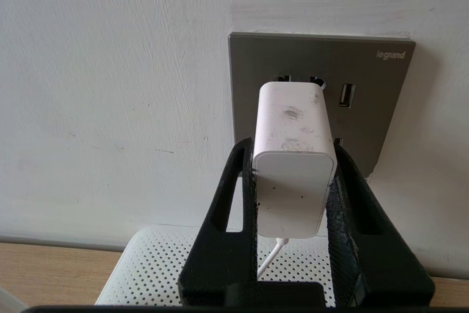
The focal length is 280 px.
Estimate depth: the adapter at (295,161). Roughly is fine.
Approximately 10 centimetres.
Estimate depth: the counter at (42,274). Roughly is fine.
Approximately 25 centimetres.
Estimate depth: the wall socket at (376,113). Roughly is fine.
Approximately 15 centimetres.
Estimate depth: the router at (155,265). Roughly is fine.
Approximately 22 centimetres.
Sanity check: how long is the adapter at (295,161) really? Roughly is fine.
That's around 7 centimetres.
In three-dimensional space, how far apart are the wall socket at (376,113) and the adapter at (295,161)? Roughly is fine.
It's about 8 centimetres.
